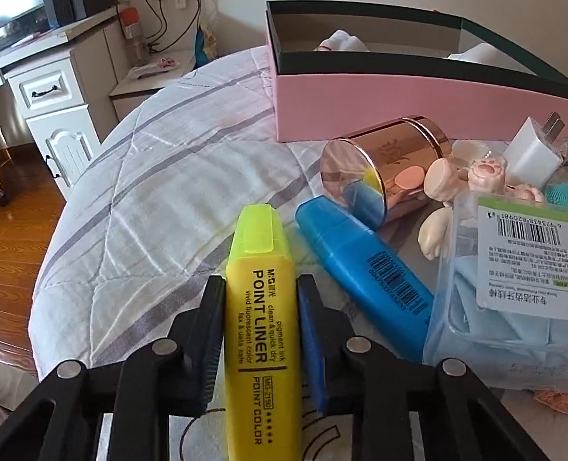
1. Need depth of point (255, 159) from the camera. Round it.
It's about 18 cm away.
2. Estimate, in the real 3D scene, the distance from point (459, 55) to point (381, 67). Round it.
I'd say 12 cm.
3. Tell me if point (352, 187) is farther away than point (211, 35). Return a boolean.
false
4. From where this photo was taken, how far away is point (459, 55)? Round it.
Roughly 22 cm.
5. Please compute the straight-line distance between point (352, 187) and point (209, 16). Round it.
~133 cm
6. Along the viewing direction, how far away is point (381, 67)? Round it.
Somewhere near 17 cm.
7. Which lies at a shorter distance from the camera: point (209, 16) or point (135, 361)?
Should be point (135, 361).
